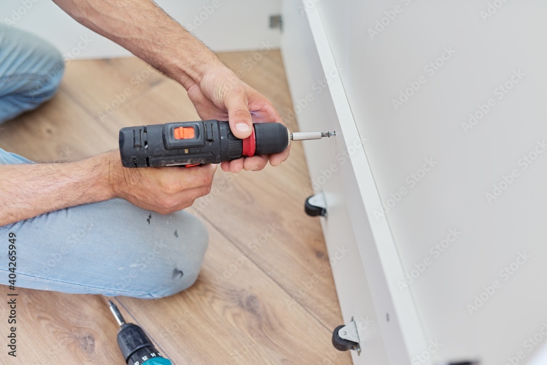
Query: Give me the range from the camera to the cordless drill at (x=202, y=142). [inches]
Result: Roughly 26.4 in from the viewpoint.
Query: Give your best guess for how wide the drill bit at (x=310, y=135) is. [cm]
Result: It's about 0.7 cm across.
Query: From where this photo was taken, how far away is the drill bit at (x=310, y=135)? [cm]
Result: About 73.8 cm from the camera.
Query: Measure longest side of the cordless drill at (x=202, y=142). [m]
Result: It comes to about 0.203 m.
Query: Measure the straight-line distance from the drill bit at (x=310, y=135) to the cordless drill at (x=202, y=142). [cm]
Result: I get 12.5 cm.
